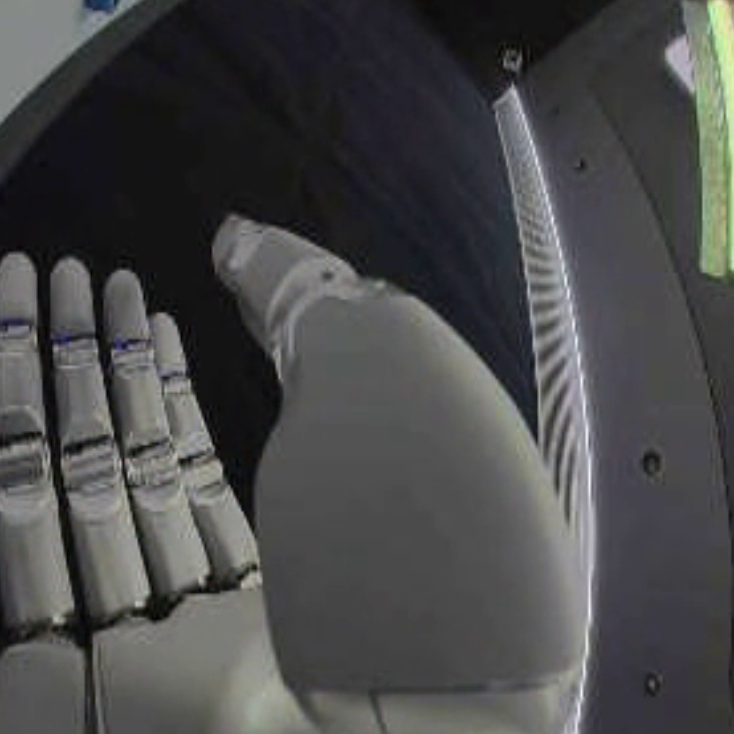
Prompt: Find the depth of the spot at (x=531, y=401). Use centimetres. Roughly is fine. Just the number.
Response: 153

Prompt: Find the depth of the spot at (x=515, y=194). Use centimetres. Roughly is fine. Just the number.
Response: 207

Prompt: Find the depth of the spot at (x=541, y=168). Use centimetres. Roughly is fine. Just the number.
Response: 201

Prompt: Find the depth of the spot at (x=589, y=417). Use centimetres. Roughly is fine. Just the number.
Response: 142

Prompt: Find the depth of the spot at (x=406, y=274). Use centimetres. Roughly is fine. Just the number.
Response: 111

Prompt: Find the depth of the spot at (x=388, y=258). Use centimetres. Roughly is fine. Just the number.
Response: 107

